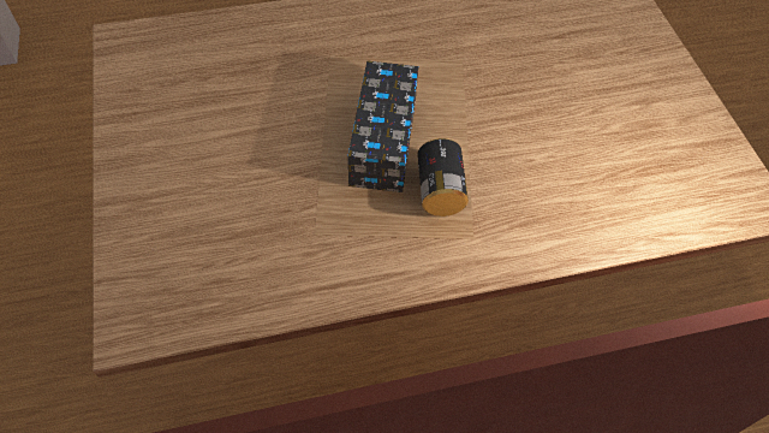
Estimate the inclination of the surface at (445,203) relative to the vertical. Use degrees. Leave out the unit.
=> 0
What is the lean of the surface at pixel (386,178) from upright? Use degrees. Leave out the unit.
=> 0
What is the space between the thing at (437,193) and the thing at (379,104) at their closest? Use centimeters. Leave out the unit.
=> 1.7
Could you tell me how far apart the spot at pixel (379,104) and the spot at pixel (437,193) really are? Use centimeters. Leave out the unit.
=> 19.4
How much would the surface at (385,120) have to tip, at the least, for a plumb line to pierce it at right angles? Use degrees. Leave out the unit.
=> 0
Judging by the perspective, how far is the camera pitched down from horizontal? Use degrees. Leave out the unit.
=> 57
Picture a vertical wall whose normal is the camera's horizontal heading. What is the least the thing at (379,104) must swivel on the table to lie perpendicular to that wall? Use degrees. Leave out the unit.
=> 5
